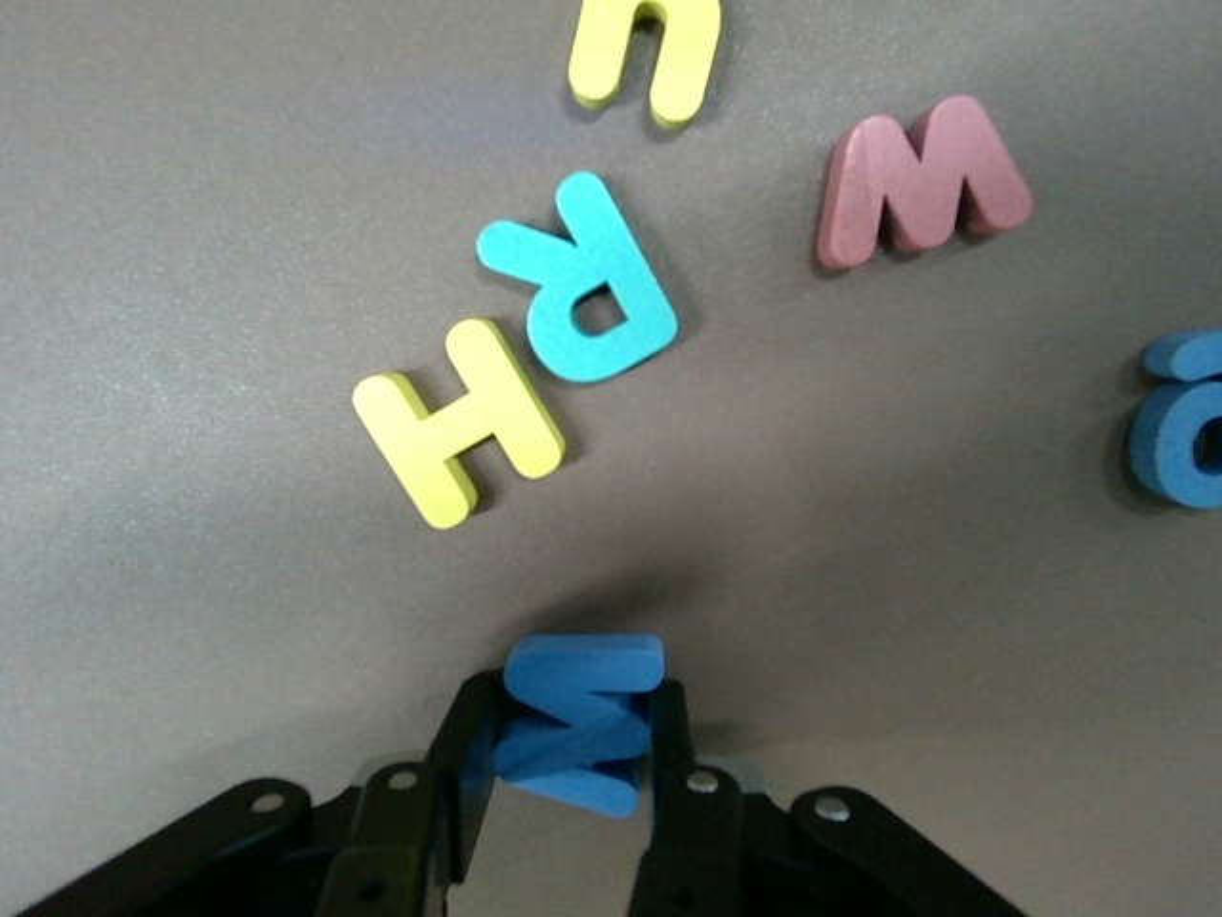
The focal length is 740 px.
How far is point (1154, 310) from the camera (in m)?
0.138
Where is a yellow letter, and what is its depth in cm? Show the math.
Location: (422, 444)
Opposite edges: (391, 466), (530, 382)
Apparent size = √((530 - 391)² + (466 - 382)²) = 162 px
Physical size ≈ 3.0 cm
Depth = focal length × physical size / apparent size = 740 × 3.0 / 162 = 13.7 cm
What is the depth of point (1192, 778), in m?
0.158
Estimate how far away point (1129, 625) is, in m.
0.151
